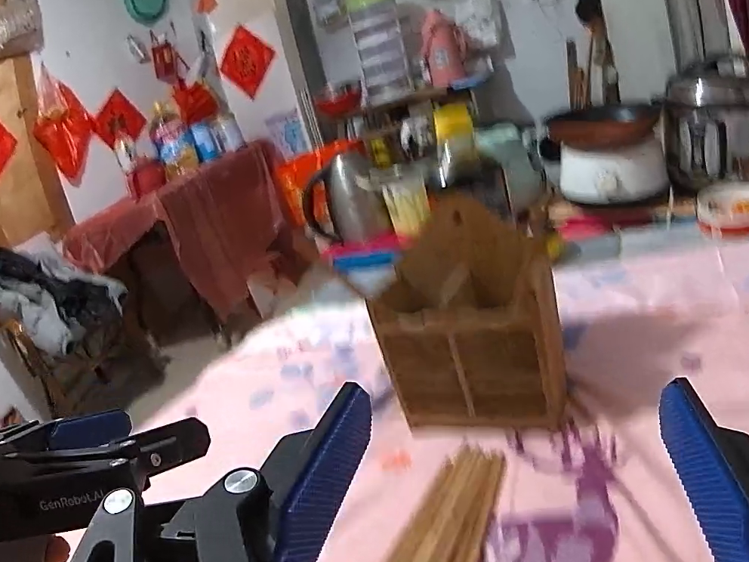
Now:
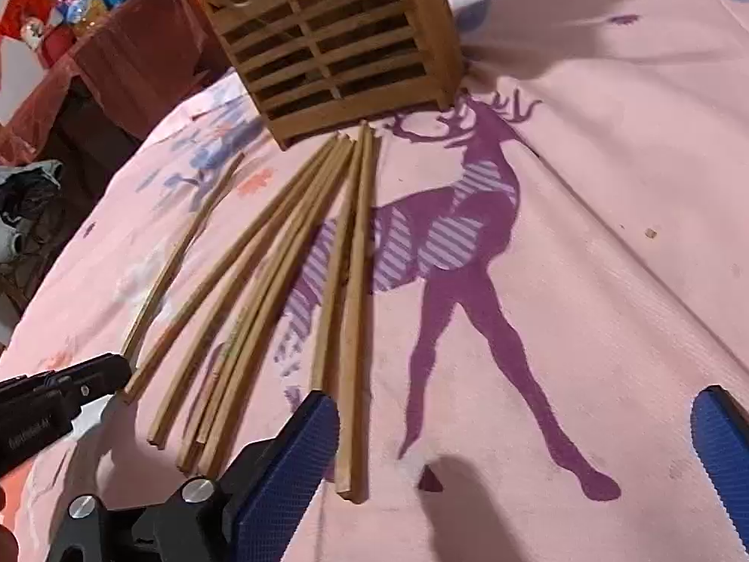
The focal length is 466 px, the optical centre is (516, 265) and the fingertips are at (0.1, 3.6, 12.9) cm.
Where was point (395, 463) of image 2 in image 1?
out of view
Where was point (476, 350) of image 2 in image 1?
out of view
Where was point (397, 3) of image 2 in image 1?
[533, 358]
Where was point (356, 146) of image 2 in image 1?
[492, 466]
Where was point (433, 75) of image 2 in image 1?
[551, 411]
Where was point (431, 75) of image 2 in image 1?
[549, 412]
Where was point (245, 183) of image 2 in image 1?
[388, 460]
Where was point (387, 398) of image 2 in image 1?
out of view
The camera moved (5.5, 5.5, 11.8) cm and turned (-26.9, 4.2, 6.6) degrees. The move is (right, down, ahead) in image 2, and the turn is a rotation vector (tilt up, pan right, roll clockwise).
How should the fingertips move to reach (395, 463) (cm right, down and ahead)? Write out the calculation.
Same point in image 1: out of view, so can't triangulate
Depth ≈ 13.1 cm
Right of the camera ≈ -3.7 cm
Down from the camera ≈ 6.1 cm
Offset = (right, down, depth) − fingertips = (-3.7, 6.1, 13.1) − (0.1, 3.6, 12.9) = (-3.8, 2.5, 0.2) cm
Would closing now pinch that exact spot? no
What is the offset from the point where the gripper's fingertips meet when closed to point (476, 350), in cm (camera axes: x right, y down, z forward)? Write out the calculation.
Same point in image 1: out of view, so can't triangulate
Depth ≈ 15.1 cm
Right of the camera = (x − centre x) × depth ÷ focal length = (476 − 516) × 15.1 ÷ 466 = -1.3 cm
Down from the camera = (y − centre y) × depth ÷ focal length = (350 − 265) × 15.1 ÷ 466 = 2.8 cm
Offset = (right, down, depth) − fingertips = (-1.3, 2.8, 15.1) − (0.1, 3.6, 12.9) = (-1.4, -0.8, 2.2) cm
Would closing now pinch that exact spot? no
